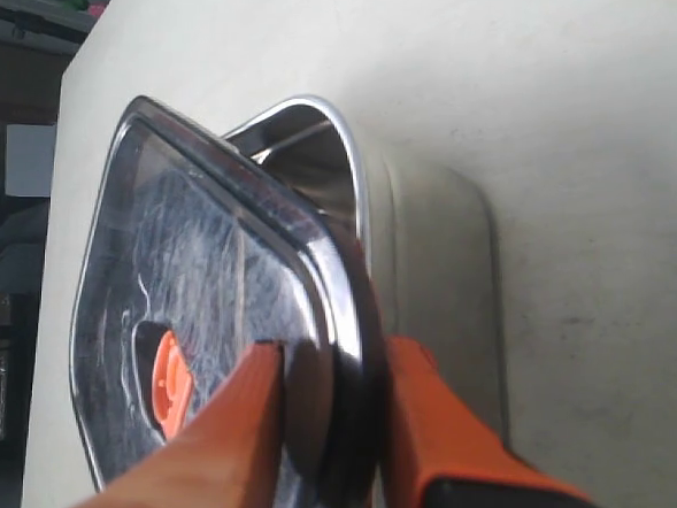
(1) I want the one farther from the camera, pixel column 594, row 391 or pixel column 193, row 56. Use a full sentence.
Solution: From the camera's viewpoint, the farther of pixel column 594, row 391 and pixel column 193, row 56 is pixel column 193, row 56.
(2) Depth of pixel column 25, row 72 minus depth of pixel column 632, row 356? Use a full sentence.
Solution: The front-to-back separation from pixel column 632, row 356 back to pixel column 25, row 72 is 1516 millimetres.
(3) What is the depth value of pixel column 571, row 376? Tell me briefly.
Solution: The depth of pixel column 571, row 376 is 154 millimetres.
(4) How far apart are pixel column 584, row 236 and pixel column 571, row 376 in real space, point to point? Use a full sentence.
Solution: The vector from pixel column 584, row 236 to pixel column 571, row 376 has a length of 38 millimetres.
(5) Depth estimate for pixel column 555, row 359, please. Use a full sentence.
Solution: From the viewpoint of this photo, pixel column 555, row 359 is 157 millimetres away.
